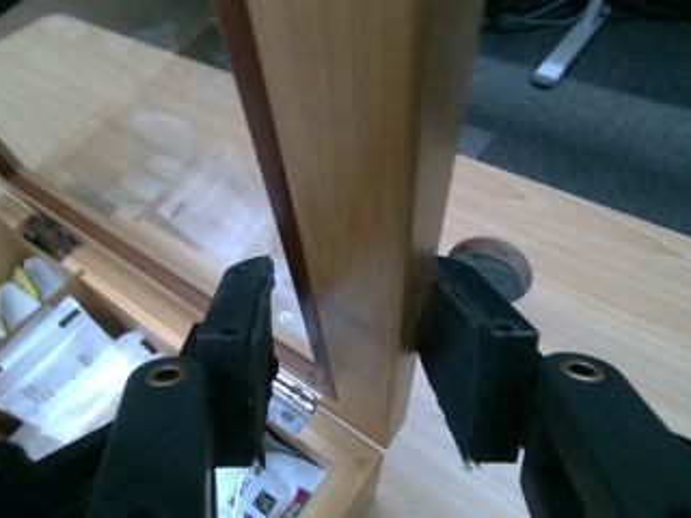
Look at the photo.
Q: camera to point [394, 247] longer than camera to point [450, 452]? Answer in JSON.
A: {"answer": false}
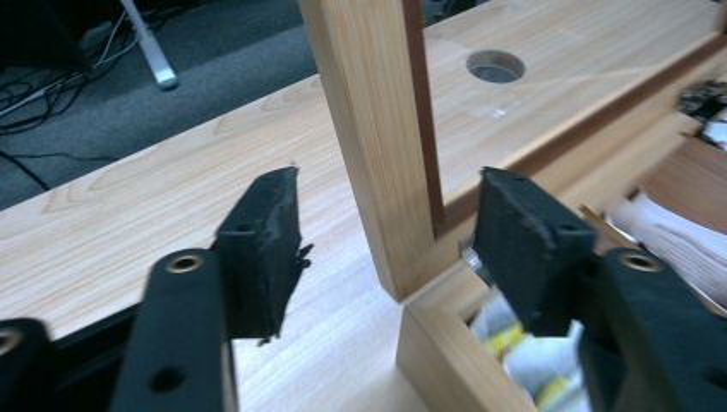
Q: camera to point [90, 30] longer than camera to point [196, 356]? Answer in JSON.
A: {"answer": true}
